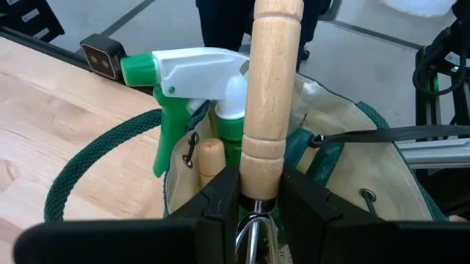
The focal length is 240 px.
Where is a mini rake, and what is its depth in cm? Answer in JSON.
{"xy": [269, 95], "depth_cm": 9.1}
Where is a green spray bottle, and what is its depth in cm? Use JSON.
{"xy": [198, 95], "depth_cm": 13.2}
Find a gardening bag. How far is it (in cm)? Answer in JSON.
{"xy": [368, 158], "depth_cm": 15.2}
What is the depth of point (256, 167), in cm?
9.6
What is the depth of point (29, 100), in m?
0.309
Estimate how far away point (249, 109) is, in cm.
9.5
